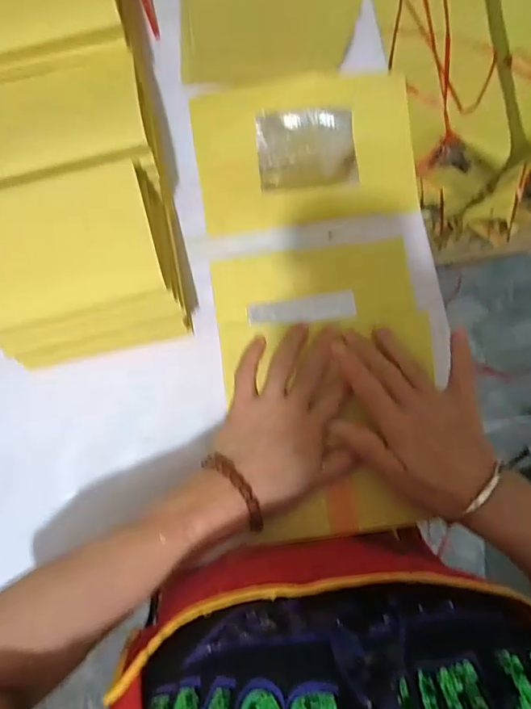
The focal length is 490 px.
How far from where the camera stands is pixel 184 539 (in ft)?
1.043

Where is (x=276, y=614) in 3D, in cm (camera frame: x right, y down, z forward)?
(0.5, 12.1, 22.6)

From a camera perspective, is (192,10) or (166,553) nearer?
(166,553)

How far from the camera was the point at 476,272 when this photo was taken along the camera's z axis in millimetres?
1598

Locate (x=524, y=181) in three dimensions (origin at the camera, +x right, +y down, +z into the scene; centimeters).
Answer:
(55.8, -37.3, 105.0)

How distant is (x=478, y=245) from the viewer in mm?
1355

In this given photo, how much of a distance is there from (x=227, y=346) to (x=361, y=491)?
0.495 feet

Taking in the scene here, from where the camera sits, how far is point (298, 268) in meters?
0.399

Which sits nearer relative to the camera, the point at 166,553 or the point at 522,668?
the point at 522,668

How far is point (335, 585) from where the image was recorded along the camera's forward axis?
0.238 metres

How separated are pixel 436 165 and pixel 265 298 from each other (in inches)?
30.09

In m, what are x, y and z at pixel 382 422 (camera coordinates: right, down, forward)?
(0.082, 0.048, 0.341)

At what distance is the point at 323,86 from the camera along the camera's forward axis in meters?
0.531

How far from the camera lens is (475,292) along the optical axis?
1.613 m

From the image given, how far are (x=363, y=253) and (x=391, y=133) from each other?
210 millimetres

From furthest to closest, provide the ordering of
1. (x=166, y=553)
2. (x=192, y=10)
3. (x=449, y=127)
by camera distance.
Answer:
(x=449, y=127) → (x=192, y=10) → (x=166, y=553)

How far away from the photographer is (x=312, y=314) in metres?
0.394

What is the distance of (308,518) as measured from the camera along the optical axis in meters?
0.369

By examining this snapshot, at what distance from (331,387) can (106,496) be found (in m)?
0.253

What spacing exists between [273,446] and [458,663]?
17.4 cm

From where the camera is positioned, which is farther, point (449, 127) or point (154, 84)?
point (449, 127)

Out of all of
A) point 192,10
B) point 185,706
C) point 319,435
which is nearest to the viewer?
point 185,706

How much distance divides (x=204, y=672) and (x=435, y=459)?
197 mm
